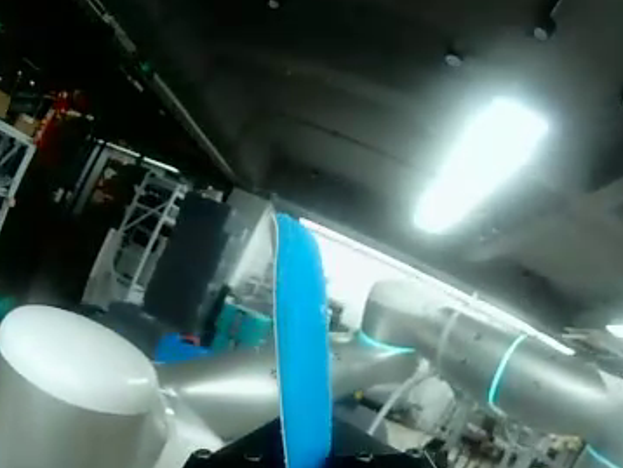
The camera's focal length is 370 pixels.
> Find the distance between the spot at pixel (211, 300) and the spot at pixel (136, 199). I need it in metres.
roughly 3.14 m
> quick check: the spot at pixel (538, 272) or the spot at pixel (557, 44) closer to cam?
the spot at pixel (557, 44)
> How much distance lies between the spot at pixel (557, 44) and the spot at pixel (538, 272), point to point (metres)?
roughly 3.64 m
